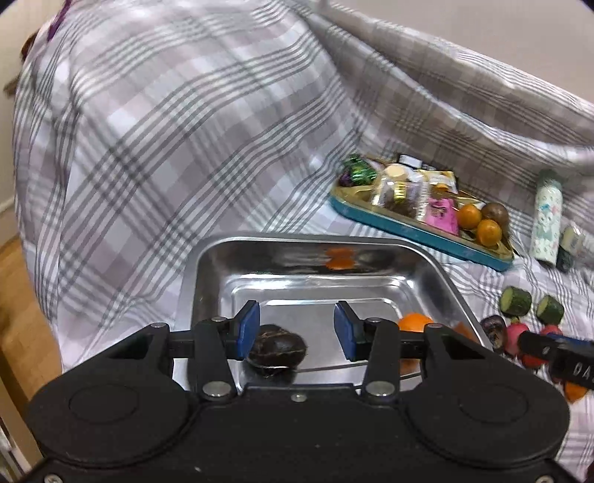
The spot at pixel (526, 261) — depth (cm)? Approximately 36.1 centimetres.
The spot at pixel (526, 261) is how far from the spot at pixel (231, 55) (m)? The distance is about 0.553 metres.
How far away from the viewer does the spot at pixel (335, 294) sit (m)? Somewhere near 0.260 metres.
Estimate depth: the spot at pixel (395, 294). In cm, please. Its depth is about 27.0 centimetres.
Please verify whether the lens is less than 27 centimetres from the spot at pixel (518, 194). no
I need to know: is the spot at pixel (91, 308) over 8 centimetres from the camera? yes
